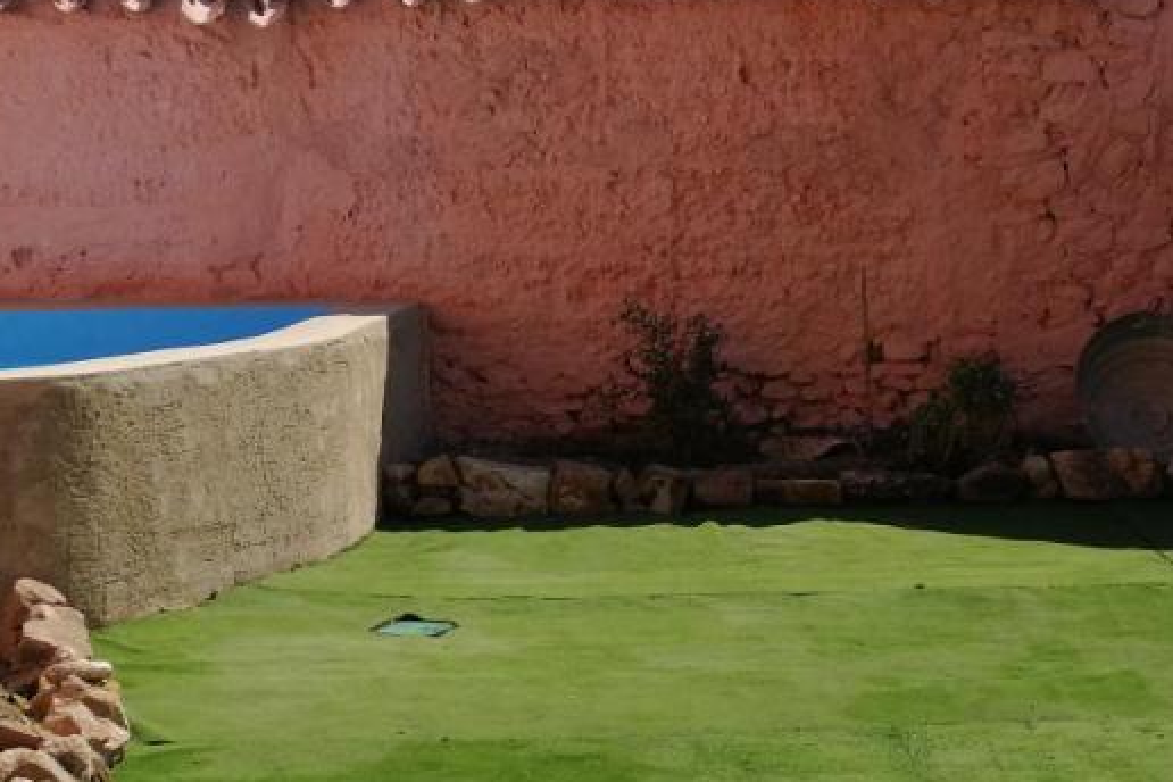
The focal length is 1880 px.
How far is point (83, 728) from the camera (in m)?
5.547
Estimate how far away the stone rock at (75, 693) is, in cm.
580.1
